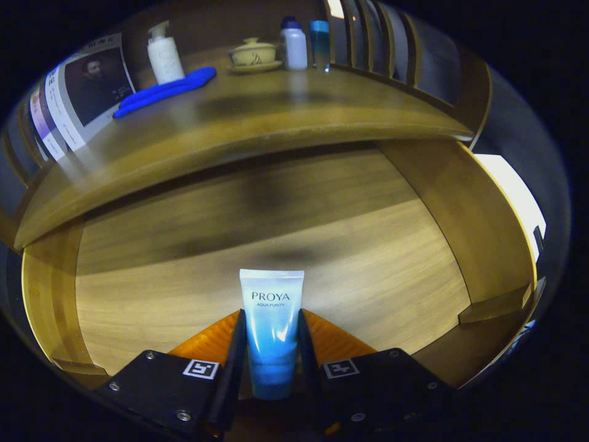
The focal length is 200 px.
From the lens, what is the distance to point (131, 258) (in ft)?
0.552

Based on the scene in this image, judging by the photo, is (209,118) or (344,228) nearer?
(209,118)

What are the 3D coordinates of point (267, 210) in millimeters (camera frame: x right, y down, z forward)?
(-27, -12, 205)

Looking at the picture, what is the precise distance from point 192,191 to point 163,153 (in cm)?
14.1

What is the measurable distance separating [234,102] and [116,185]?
11.2 cm

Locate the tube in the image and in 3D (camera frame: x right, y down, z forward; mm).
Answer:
[272, 325], at (-13, 80, 117)

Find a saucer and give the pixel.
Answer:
[255, 68]

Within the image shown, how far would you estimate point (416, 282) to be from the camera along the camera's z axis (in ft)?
0.532

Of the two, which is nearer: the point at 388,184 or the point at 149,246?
the point at 149,246

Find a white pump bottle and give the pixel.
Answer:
(164,55)

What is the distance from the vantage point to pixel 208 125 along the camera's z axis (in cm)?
10.4

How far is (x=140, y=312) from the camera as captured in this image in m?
0.137

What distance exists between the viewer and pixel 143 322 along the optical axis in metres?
0.132

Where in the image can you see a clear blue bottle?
(319,43)

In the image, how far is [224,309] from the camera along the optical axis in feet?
0.491

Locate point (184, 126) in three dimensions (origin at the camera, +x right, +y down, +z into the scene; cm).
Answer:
(-7.1, -7.4, 10.6)

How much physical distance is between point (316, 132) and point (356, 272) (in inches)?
5.34

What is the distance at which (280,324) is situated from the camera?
11.8cm

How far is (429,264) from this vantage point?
17.1 centimetres

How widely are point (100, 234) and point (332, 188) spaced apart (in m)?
0.320

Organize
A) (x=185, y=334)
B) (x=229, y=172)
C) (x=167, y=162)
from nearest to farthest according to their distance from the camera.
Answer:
(x=167, y=162) → (x=185, y=334) → (x=229, y=172)
